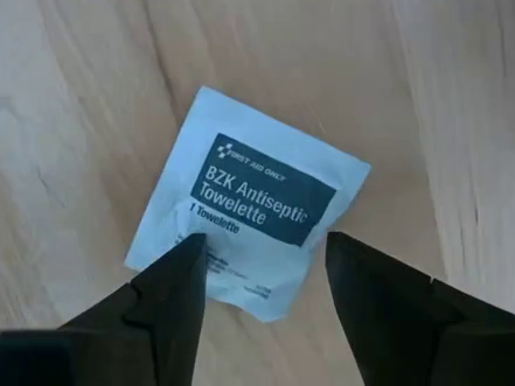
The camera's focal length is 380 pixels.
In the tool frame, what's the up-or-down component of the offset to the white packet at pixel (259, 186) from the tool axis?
19 mm up
